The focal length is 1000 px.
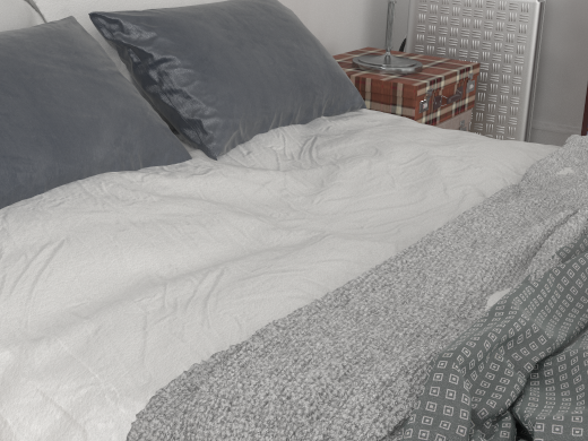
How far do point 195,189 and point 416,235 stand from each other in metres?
0.49

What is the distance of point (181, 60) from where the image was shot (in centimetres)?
251

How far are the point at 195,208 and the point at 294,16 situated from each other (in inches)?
45.3

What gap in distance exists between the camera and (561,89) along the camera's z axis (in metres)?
4.53

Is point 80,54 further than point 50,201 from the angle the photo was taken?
Yes

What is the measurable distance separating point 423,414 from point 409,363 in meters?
0.15

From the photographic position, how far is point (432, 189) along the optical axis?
236cm

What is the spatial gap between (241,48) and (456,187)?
73cm

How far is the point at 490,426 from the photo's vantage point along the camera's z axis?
4.27 feet

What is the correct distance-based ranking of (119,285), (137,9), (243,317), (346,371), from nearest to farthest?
(346,371), (243,317), (119,285), (137,9)

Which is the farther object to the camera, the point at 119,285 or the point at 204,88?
the point at 204,88

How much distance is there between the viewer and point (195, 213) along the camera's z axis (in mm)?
2062

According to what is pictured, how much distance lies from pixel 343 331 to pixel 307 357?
0.11m

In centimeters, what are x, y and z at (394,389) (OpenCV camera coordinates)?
(13, 22, 134)

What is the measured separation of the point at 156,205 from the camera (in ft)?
6.68

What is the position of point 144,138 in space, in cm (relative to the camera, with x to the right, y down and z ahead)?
(-33, -18, 223)

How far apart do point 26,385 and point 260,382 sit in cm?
38

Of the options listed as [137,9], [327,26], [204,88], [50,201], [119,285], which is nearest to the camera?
[119,285]

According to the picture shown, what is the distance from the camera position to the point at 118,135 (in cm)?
216

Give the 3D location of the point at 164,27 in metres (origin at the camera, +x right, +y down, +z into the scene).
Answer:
(-0.33, -0.49, 2.55)

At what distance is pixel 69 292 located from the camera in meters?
1.73

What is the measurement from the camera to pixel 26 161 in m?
1.94

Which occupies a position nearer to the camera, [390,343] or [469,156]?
[390,343]
